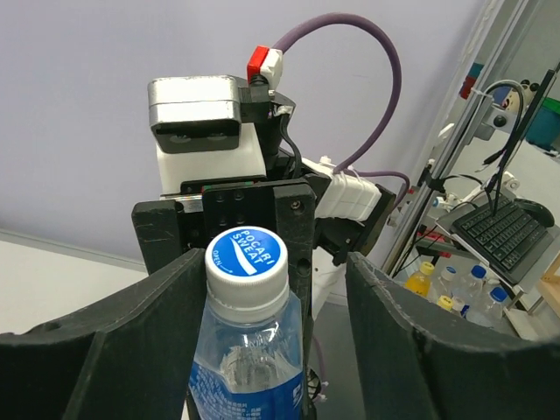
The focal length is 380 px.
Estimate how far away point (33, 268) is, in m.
0.827
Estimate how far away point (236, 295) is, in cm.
12.7
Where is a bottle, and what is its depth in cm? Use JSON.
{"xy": [246, 380], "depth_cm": 14.0}
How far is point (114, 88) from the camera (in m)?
0.766
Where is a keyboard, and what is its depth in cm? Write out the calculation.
Pixel: (503, 235)
Endpoints: (473, 210), (534, 262)
Apparent span = sqrt((534 - 473)^2 + (262 - 210)^2) = 80 px
True span: about 14.6 cm
Distance = focal length * true span / apparent span = 380 * 14.6 / 80 = 69.3 cm
